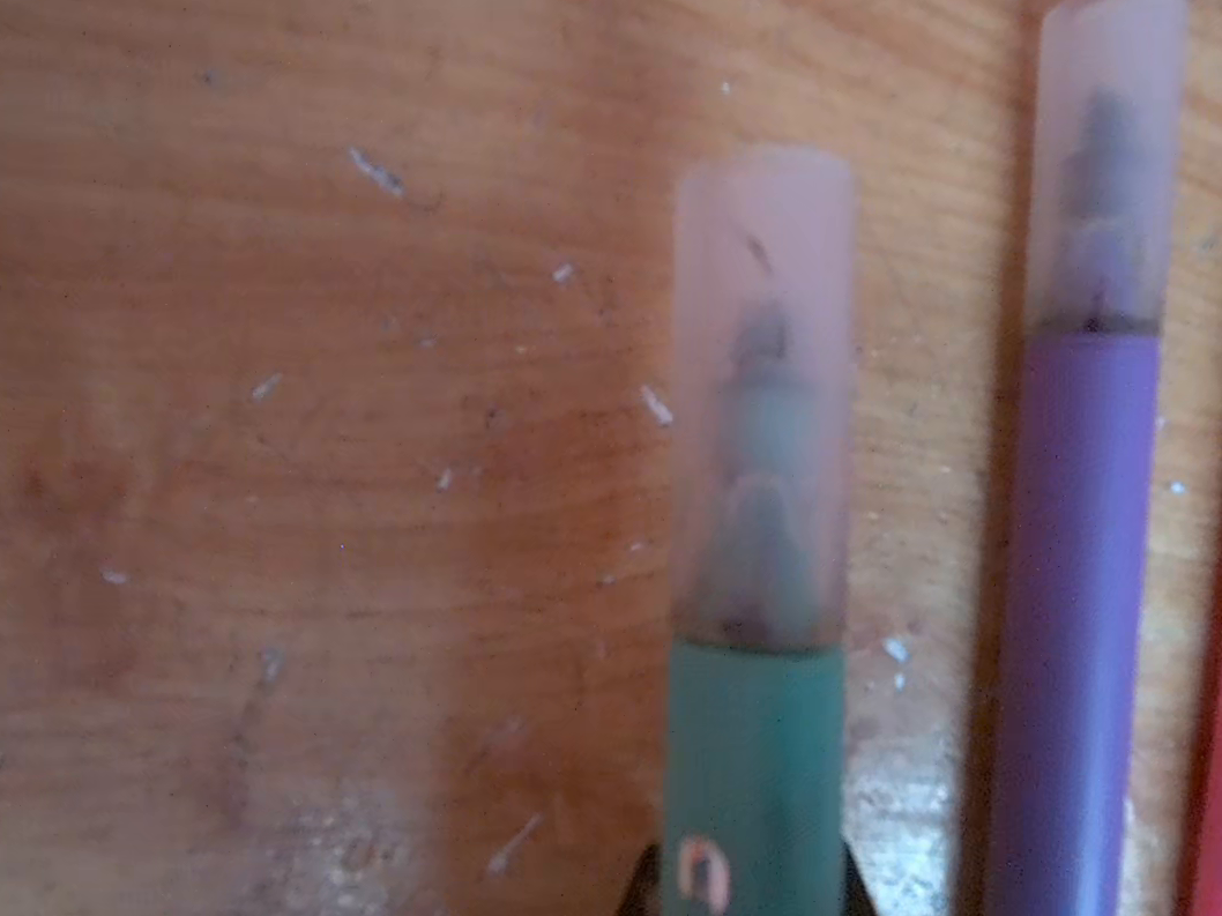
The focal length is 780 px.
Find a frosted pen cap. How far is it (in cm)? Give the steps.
Position in the image: (1114, 35)
Edge pixels: (1033, 151), (1176, 159)
Span in pixels = √((1176 - 1033)² + (159 - 151)²) = 143 px
Real span ≈ 1.6 cm
Distance = focal length × real span / span in pixels = 780 × 1.6 / 143 = 8.7 cm
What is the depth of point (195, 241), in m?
0.085
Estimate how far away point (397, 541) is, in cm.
9.0
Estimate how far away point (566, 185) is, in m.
0.090
